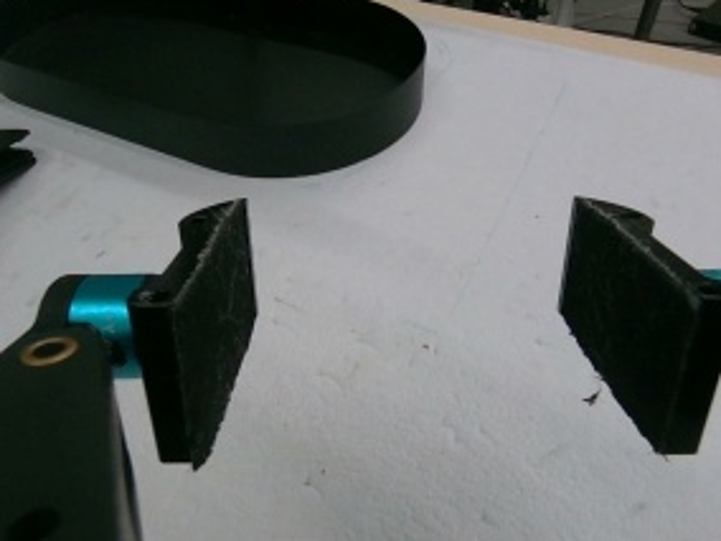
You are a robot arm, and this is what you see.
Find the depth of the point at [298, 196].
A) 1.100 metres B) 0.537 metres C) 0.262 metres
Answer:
C)
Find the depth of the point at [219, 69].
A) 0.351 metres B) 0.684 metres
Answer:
A)
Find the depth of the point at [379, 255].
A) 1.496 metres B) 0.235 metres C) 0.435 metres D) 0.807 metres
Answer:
B)
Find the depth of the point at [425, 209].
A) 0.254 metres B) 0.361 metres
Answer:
A)
